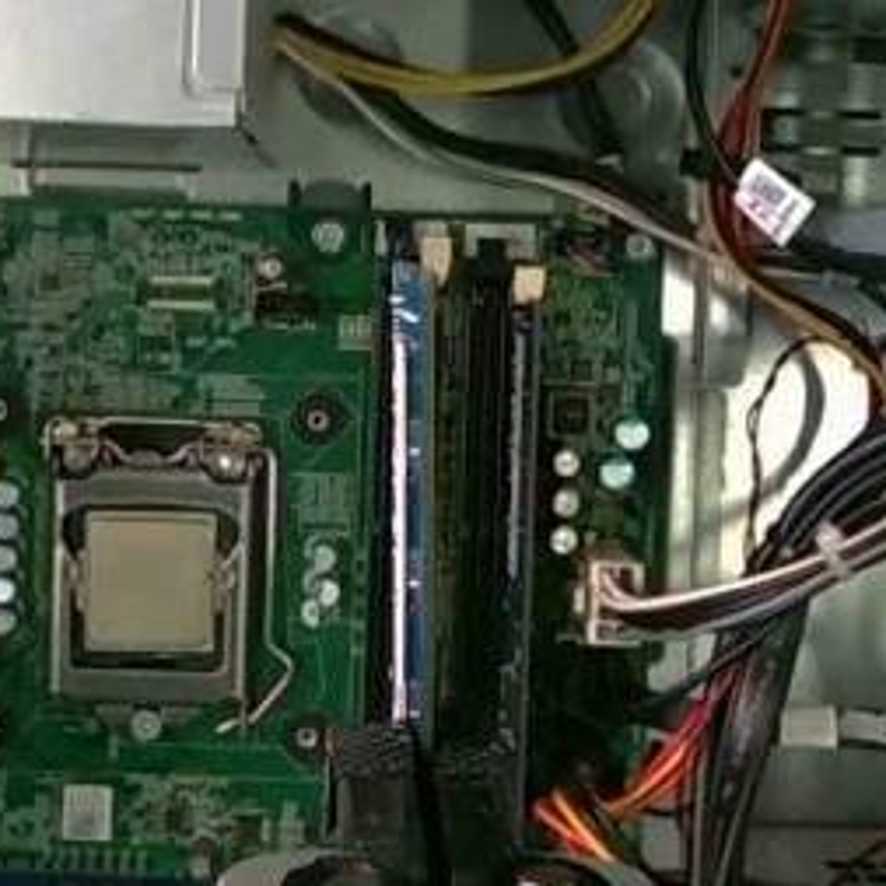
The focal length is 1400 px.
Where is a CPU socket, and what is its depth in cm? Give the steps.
Location: (159, 502)
Edge pixels: (161, 425), (161, 709)
Apparent span = 709 - 425 = 284 px
Physical span ≈ 6.5 cm
Depth = focal length * physical span / apparent span = 1400 * 6.5 / 284 = 32.0 cm
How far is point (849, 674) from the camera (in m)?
0.342
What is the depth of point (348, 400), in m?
0.325
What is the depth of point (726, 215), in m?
0.300
